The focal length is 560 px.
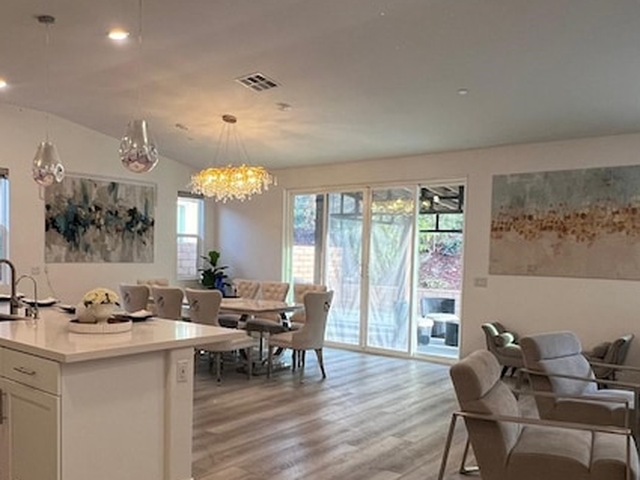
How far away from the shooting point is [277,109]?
247 inches

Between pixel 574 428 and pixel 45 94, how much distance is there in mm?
6105

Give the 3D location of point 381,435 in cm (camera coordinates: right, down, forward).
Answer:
(48, 152, 428)

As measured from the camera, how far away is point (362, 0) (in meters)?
3.87

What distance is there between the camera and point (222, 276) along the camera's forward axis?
901 cm

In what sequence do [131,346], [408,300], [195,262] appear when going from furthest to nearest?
[195,262], [408,300], [131,346]

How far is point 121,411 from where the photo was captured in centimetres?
273

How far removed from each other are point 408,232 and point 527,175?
5.56 feet

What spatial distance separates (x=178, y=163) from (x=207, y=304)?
3745 mm

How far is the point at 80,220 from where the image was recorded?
7492 mm

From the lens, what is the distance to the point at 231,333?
3.14 m

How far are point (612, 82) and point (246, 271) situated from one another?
586 cm

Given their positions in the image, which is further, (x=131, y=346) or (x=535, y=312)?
(x=535, y=312)

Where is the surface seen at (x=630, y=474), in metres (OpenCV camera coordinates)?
(1.48, 1.13, 2.69)

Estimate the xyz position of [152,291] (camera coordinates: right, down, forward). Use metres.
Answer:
(-1.86, 0.57, 6.09)

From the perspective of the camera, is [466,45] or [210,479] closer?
[210,479]

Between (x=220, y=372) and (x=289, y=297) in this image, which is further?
(x=289, y=297)

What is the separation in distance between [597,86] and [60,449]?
16.2ft

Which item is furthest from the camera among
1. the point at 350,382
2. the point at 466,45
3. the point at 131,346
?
the point at 350,382

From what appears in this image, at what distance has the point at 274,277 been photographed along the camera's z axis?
875 cm

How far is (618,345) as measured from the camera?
5513 mm

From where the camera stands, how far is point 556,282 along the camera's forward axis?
6341mm

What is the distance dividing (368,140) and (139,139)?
152 inches
